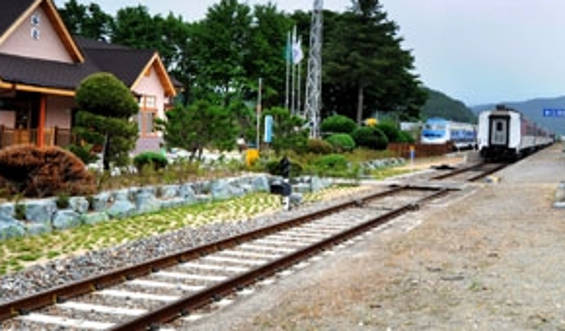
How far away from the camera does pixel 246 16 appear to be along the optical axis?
220ft

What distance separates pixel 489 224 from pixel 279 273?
577 centimetres

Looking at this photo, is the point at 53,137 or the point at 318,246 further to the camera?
the point at 53,137

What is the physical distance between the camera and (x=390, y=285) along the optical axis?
26.6 ft

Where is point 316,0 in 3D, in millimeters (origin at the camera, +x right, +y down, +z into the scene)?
(2097, -9977, 39975)

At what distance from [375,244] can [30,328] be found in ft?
19.7

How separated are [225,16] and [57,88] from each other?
41.6m

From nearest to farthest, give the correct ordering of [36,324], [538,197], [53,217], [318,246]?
[36,324] → [318,246] → [53,217] → [538,197]

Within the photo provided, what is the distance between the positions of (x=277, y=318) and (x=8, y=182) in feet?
27.6

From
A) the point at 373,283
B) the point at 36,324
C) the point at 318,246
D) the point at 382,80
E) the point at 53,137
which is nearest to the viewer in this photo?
the point at 36,324

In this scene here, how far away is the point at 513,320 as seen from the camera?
641 cm

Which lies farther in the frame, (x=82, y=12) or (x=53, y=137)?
(x=82, y=12)

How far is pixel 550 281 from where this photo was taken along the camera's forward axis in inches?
314

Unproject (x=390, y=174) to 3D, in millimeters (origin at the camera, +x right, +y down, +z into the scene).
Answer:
(4744, 390, 28788)

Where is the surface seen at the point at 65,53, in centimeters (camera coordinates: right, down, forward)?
(-949, -505, 3136)

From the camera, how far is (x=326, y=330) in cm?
641

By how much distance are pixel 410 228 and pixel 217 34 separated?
179ft

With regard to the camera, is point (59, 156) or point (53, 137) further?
point (53, 137)

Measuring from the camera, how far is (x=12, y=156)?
13416 millimetres

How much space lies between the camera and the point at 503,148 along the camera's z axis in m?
43.6

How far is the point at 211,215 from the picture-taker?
14.9 metres

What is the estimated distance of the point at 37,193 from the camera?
44.4 ft

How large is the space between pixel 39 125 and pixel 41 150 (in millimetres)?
14530
